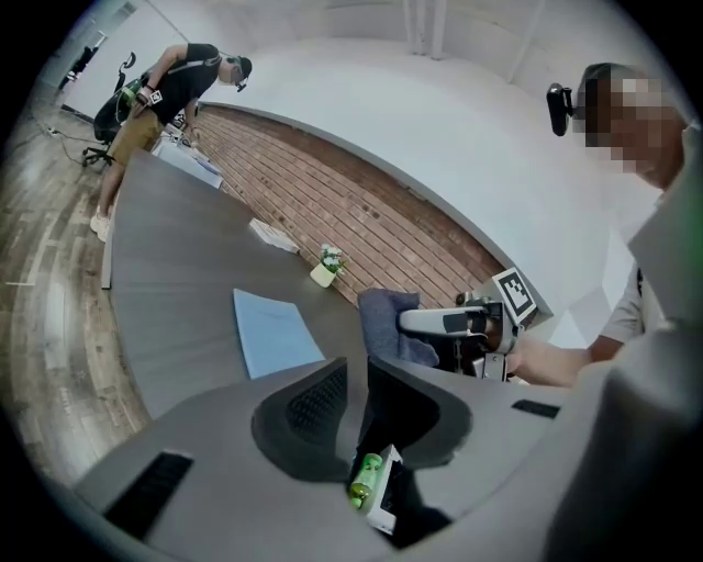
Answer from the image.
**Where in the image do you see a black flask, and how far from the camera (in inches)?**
Not in view.

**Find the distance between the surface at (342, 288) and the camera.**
33.8 inches.

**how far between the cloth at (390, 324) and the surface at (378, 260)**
26.8 inches.

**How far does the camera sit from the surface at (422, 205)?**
31.6 inches.

